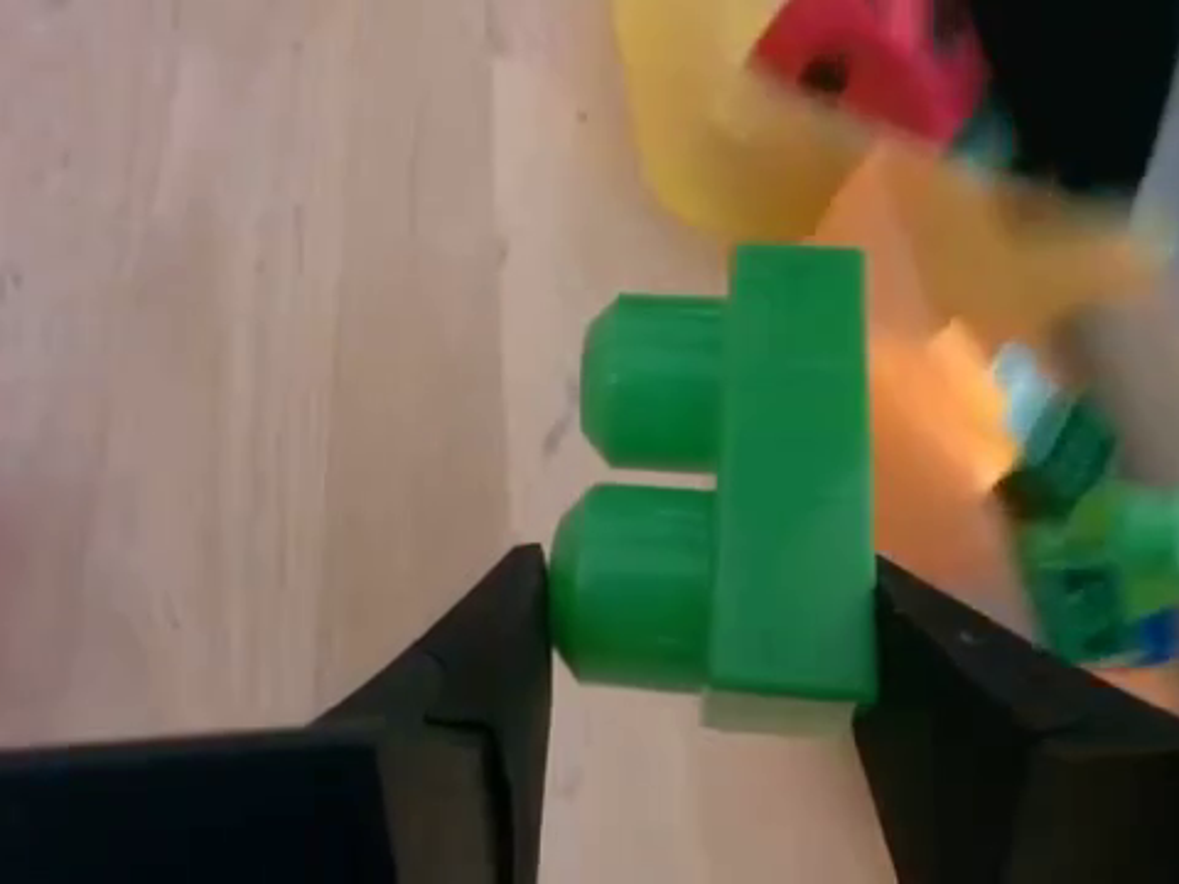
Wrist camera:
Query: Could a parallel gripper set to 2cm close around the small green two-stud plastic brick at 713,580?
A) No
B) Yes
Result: A
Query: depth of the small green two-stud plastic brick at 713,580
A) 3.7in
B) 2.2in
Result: A
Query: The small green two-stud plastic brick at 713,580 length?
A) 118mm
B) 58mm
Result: B
